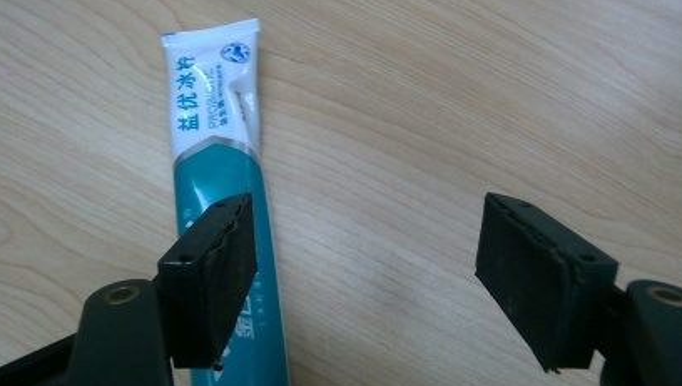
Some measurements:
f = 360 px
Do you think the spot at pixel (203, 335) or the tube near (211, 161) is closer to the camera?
the spot at pixel (203, 335)
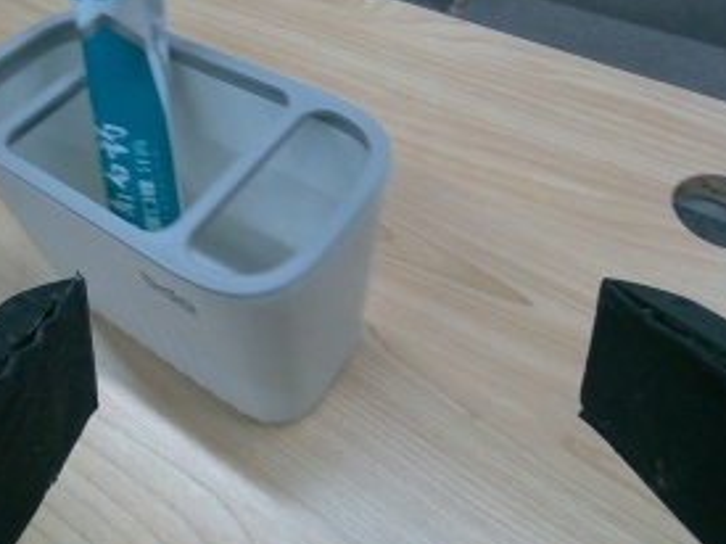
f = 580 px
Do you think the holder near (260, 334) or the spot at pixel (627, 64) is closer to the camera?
the holder near (260, 334)
